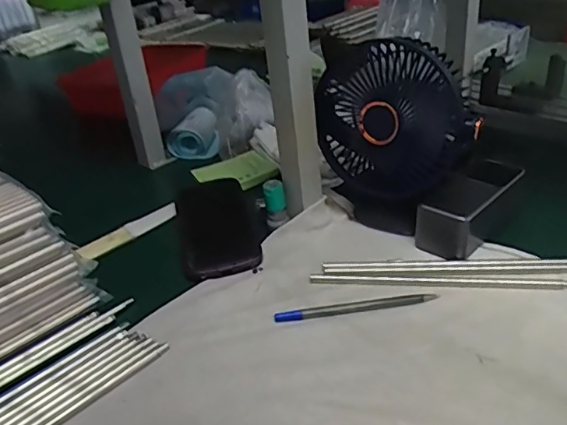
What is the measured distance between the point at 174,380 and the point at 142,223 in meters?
0.26

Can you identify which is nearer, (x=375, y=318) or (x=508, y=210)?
(x=375, y=318)

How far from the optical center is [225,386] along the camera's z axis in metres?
0.41

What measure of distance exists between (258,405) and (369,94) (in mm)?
290

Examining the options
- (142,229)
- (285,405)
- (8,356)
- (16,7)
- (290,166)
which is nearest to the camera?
(285,405)

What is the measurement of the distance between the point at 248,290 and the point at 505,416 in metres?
0.24

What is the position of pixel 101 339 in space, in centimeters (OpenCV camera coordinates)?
(-15.7, 11.0, 46.7)

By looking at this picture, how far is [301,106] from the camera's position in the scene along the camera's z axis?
52.5 centimetres

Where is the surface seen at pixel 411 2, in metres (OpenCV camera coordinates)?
(0.153, -0.251, 0.646)

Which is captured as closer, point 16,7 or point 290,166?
point 290,166

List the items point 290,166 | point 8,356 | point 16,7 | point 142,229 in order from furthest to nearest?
point 16,7 > point 142,229 > point 290,166 > point 8,356

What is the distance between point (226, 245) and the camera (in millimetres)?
654

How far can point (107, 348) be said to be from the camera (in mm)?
457

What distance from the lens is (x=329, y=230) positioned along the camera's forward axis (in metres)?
0.58

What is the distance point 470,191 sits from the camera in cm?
54.2

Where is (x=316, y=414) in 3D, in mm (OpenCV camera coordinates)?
(23, 143, 384)

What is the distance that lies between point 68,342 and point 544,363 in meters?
0.38

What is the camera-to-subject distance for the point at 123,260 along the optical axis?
1.995ft

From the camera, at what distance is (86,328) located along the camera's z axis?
482 millimetres

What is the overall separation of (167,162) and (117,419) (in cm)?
48.1

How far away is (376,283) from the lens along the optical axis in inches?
19.60

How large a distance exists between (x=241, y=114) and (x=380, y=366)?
0.45 m

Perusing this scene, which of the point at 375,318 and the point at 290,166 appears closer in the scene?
the point at 375,318
